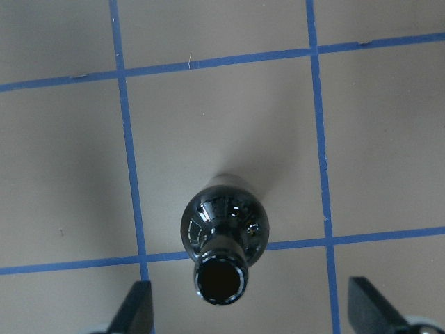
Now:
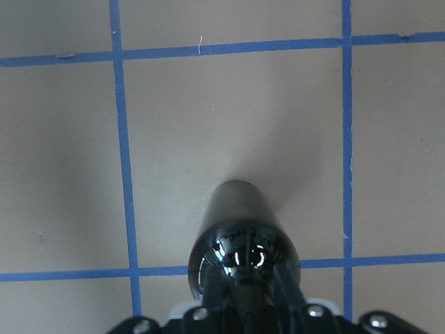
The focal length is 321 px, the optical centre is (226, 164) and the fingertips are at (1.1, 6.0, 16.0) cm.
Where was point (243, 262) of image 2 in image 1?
[221, 216]
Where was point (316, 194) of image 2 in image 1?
[296, 182]
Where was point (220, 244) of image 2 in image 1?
[203, 207]
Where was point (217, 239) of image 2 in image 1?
[201, 204]
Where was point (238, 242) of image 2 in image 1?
[218, 204]
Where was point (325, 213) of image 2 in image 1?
[305, 199]
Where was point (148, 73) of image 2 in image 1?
[147, 87]
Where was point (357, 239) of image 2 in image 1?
[336, 220]
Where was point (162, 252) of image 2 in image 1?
[166, 240]
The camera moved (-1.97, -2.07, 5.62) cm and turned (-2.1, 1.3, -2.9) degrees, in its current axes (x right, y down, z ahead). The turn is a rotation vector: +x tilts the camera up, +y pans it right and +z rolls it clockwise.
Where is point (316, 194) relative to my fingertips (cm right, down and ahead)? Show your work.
Same point in image 1: (296, 182)
Lens distortion: small
Without the rotation = (296, 182) rotated by (2.1, -1.3, 2.9) degrees = (288, 173)
Shift in x = 288 − 316 = -28 px
Pixels from centre = 288 − 226 = 62 px
Depth = (focal length × move right − pixels from centre × move ahead) / shift = (321 × (-1.97) − 62 × 5.62) / (-28) = (-632.37 − 348.44) / (-28) = -980.81 / (-28) = 35.0 cm
Right of the camera = (x − centre x) × depth / focal length = (316 − 226) × 35.0 / 321 = 9.8 cm
Down from the camera = (y − centre y) × depth / focal length = (194 − 164) × 35.0 / 321 = 3.3 cm
From the fingertips = (right, down, depth) − fingertips = (9.8, 3.3, 35.0) − (1.1, 6.0, 16.0) = (8.7, -2.7, 19.0) cm
Would the fingertips close on that exact spot? no
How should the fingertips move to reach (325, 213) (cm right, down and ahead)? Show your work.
Same point in image 1: (305, 199)
Lens distortion: small
Without the rotation = (305, 199) rotated by (2.1, -1.3, 2.9) degrees = (296, 191)
Shift in x = 296 − 325 = -29 px
Pixels from centre = 296 − 226 = 70 px
Depth = (focal length × move right − pixels from centre × move ahead) / shift = (321 × (-1.97) − 70 × 5.62) / (-29) = (-632.37 − 393.4) / (-29) = -1025.77 / (-29) = 35.4 cm
Right of the camera = (x − centre x) × depth / focal length = (325 − 226) × 35.4 / 321 = 10.9 cm
Down from the camera = (y − centre y) × depth / focal length = (213 − 164) × 35.4 / 321 = 5.4 cm
From the fingertips = (right, down, depth) − fingertips = (10.9, 5.4, 35.4) − (1.1, 6.0, 16.0) = (9.8, -0.6, 19.4) cm
Would the fingertips close on that exact spot? no
